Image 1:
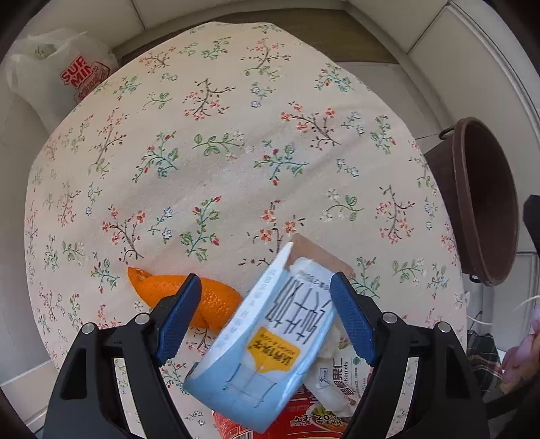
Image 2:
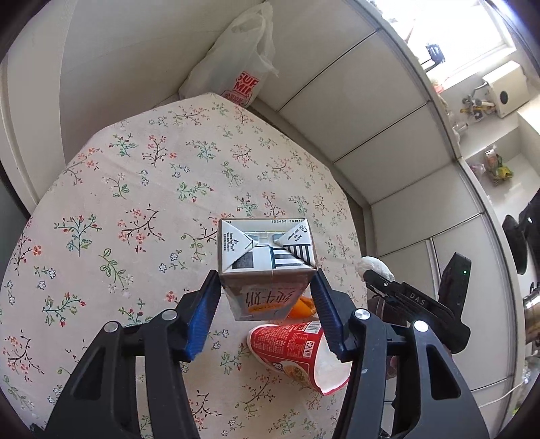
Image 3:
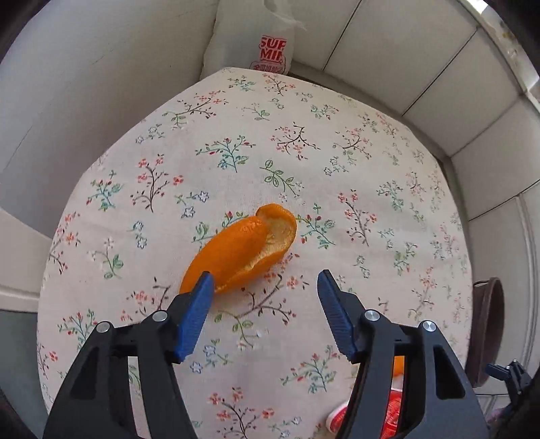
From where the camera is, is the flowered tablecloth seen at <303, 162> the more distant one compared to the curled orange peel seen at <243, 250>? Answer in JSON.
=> {"result": true}
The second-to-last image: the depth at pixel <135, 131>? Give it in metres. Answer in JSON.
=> {"result_m": 0.231}
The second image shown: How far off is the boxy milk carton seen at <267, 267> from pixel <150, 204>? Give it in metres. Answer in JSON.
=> {"result_m": 0.183}
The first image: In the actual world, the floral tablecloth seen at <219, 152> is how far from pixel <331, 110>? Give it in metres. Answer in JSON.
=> {"result_m": 0.117}
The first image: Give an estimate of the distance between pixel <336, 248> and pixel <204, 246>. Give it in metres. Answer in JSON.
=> {"result_m": 0.108}
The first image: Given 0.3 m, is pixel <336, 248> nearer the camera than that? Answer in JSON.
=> {"result": true}
